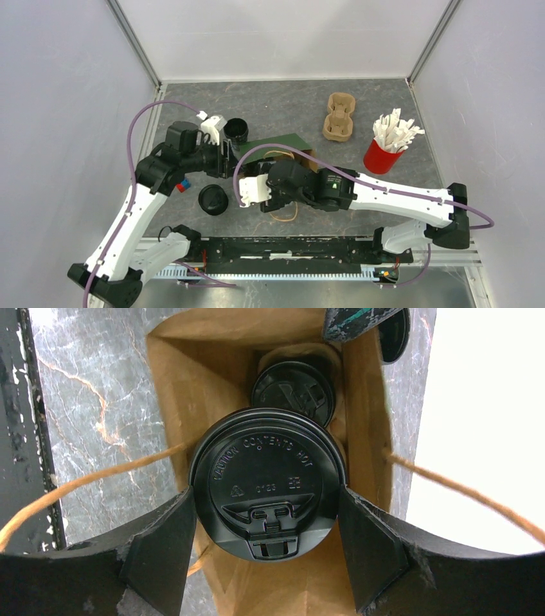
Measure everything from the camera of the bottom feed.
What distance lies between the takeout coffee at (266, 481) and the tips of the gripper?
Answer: The gap is 0.4 inches.
